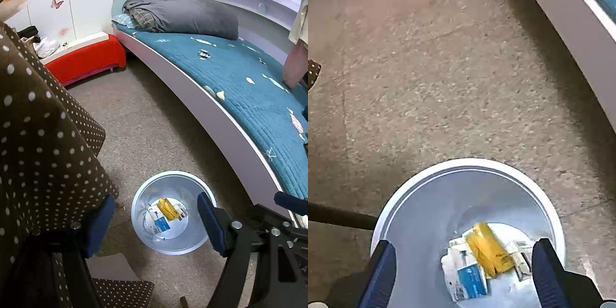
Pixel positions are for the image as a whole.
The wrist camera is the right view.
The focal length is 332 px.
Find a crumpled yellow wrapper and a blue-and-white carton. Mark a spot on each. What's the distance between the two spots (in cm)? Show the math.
Crumpled yellow wrapper: pixel (486, 253), depth: about 56.8 cm
Blue-and-white carton: pixel (469, 278), depth: about 57.1 cm
Gap across the image: about 5.7 cm
Depth gap = 57.1 - 56.8 = 0.3 cm
Straight-line distance = sqrt(gap across the image^2 + depth gap^2) = sqrt(5.7^2 + 0.3^2) = 5.7 cm
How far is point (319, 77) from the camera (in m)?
0.959
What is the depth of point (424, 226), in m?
0.523
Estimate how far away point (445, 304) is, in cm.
56.1
